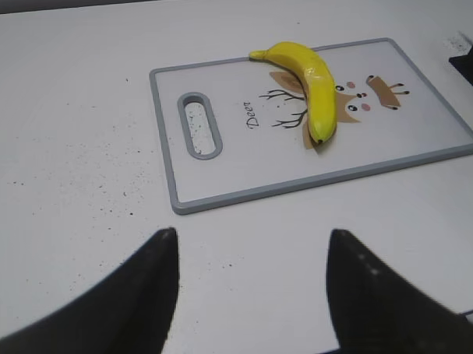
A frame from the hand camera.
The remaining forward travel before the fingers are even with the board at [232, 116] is 362 mm.
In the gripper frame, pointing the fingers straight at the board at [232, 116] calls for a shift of 22 mm to the left and 47 mm down.
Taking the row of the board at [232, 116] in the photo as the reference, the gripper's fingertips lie below it.
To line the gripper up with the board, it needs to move 22 mm to the left.
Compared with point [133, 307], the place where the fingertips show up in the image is higher.
